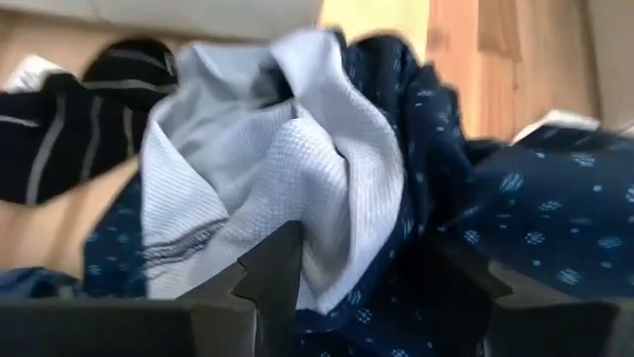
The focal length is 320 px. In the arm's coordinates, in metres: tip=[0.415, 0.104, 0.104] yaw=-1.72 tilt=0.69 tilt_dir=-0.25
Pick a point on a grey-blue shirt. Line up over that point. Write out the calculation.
Grey-blue shirt: at (287, 174)
Spot straight below the gripper: (350, 234)
Gap right in the picture ≈ -0.022 m
Gap up in the picture ≈ 0.019 m
Picture right, in the arm's axes = (cos(yaw), sin(yaw)) = (cos(-1.72), sin(-1.72)) = (-0.149, -0.989)
Picture up, in the arm's axes = (-sin(yaw), cos(yaw)) = (0.989, -0.149)
Move = gap right × picture right + gap up × picture up = -0.022 × (-0.149, -0.989) + 0.019 × (0.989, -0.149) = (0.022, 0.019) m
Goal = tip + move = (0.415, 0.104) + (0.022, 0.019) = (0.437, 0.123) m
Distance to move = √(0.022² + 0.019²) = 0.029 m
Lined up before moving (within 0.02 m)? 0.029 ≥ 0.02, so no
